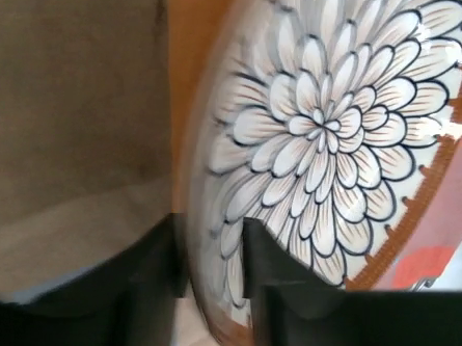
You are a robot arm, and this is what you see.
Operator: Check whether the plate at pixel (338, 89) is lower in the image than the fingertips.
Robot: No.
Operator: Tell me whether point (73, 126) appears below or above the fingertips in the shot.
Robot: Above.
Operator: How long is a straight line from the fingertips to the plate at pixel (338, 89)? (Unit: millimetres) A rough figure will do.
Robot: 87 mm.
